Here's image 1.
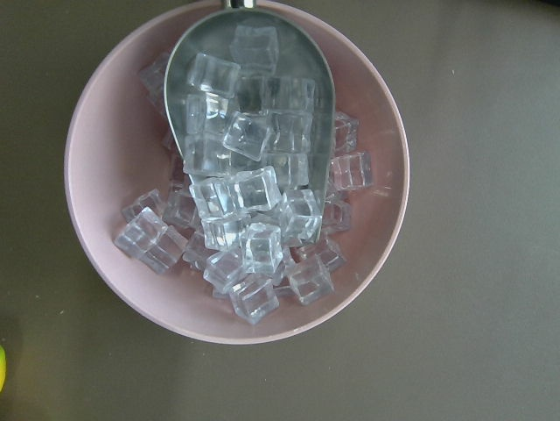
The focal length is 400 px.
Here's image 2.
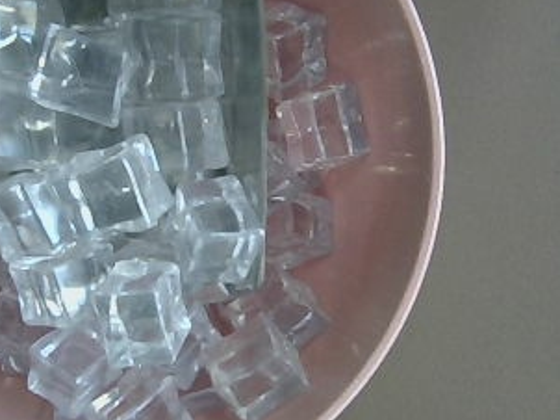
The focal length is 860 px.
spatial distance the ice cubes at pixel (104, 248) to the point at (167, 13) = 6.8 centimetres
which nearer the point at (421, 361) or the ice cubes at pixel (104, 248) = the ice cubes at pixel (104, 248)
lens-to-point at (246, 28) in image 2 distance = 22.8 centimetres
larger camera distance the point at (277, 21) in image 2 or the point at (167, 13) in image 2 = the point at (277, 21) in image 2
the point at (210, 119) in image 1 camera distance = 24.4 centimetres
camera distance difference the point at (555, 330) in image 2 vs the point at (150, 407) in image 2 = 9.7 centimetres
